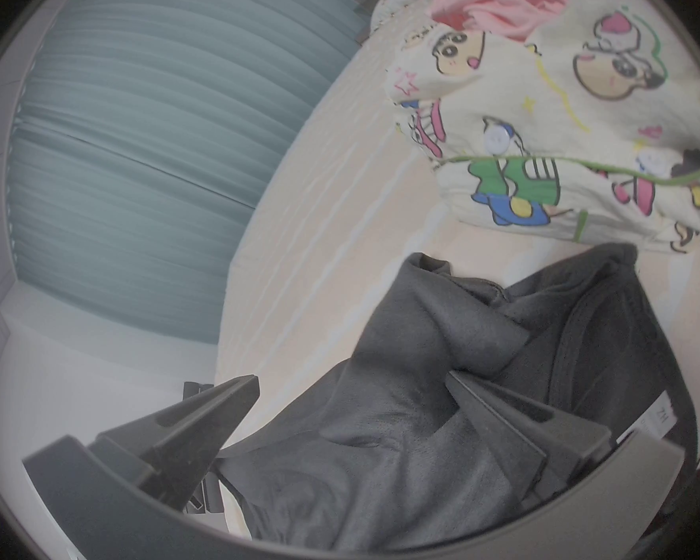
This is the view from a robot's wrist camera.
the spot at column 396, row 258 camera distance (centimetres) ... 16.9
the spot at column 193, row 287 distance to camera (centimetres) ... 149.2
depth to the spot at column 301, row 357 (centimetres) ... 23.5
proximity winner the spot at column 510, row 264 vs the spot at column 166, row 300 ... spot at column 510, row 264
